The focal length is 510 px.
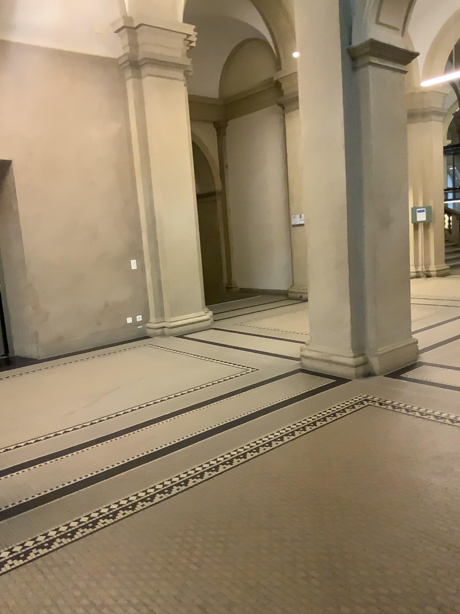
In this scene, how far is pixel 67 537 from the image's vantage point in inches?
107

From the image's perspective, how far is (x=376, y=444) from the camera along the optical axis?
3.56 metres

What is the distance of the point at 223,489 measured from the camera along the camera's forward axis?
3.10 metres

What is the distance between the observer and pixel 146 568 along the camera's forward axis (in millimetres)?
2400

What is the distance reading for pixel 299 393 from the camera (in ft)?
15.6

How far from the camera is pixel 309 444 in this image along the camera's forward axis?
3.66 metres

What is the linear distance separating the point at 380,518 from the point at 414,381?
7.53 ft

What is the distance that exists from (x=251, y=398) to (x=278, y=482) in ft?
5.38

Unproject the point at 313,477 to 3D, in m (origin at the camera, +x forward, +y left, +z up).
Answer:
(3.16, -0.53, -1.10)

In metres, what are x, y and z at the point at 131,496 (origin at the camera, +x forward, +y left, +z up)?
(3.10, 0.59, -1.19)

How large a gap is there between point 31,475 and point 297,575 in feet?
6.67

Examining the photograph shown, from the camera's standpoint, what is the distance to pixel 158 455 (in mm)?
3656

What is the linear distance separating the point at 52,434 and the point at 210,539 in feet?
6.90

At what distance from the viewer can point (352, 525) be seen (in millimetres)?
2621

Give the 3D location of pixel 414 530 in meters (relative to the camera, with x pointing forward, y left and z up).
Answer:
(2.55, -0.93, -1.15)

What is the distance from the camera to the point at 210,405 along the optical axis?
4.66 metres
